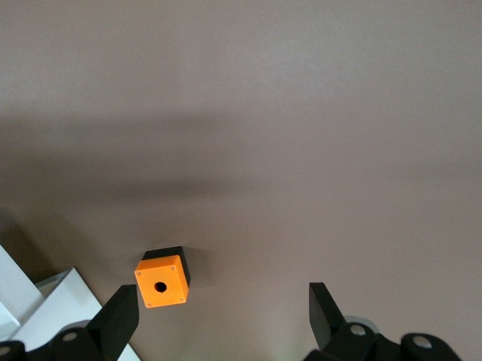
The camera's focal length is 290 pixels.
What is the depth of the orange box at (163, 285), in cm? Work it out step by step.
Physical size: about 9.8 cm
Opposite edges: (158, 250), (166, 305)
Apparent size = sqrt((166 - 158)^2 + (305 - 250)^2) = 56 px
Depth = focal length * physical size / apparent size = 290 * 9.8 / 56 = 50.8 cm
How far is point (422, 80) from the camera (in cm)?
46.2
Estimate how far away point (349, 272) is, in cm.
57.2
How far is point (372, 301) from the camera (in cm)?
59.5
